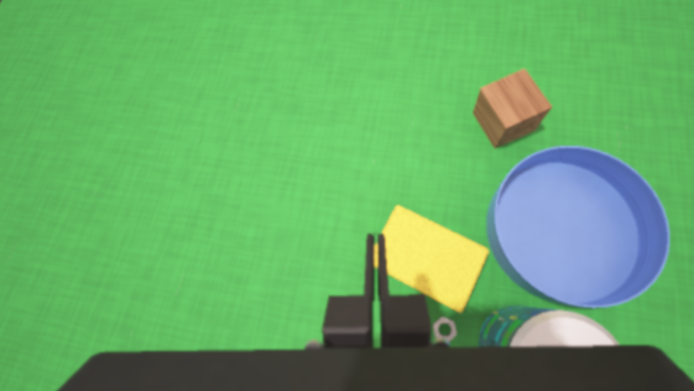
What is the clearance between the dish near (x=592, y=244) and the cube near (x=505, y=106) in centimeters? 3
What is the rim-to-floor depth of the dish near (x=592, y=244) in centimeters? 4
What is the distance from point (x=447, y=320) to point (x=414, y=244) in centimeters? 8
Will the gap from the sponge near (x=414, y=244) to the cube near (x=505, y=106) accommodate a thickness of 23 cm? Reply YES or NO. NO
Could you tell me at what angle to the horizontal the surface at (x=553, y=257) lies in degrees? 0
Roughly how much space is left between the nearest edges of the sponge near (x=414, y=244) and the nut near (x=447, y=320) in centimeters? 1
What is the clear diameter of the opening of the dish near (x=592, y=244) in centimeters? 14
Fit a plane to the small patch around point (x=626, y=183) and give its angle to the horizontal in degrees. 89
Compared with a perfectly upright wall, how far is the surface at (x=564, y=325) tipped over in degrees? 88
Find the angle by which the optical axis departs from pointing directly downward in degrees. 19
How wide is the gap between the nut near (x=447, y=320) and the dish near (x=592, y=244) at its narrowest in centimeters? 7
